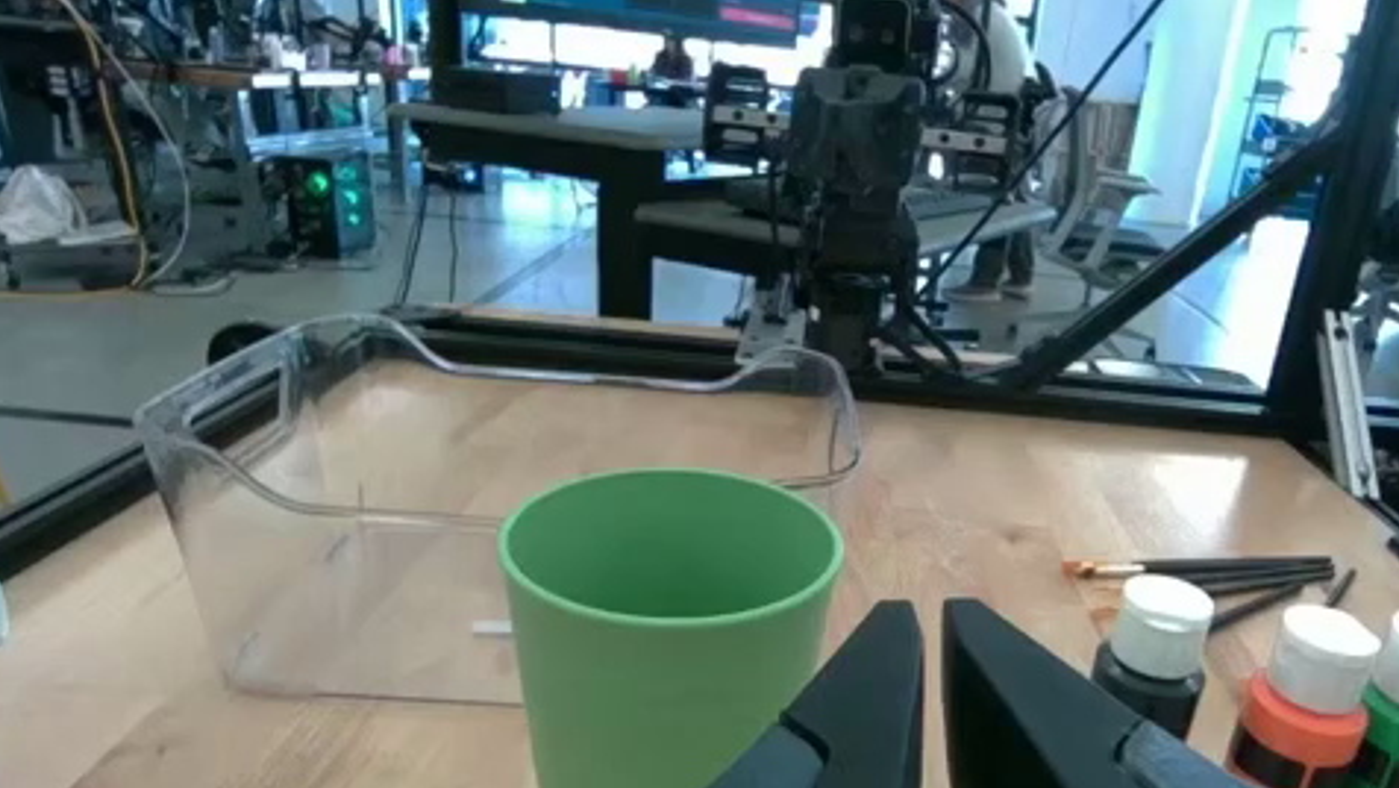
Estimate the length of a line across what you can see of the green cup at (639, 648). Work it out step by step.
Real span ~ 7.1 cm
Opposite edges: (521, 668), (823, 619)
Apparent span = sqrt((823 - 521)**2 + (668 - 619)**2) = 306 px
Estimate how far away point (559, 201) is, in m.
5.04
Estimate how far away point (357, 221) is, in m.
4.43
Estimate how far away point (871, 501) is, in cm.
57.6
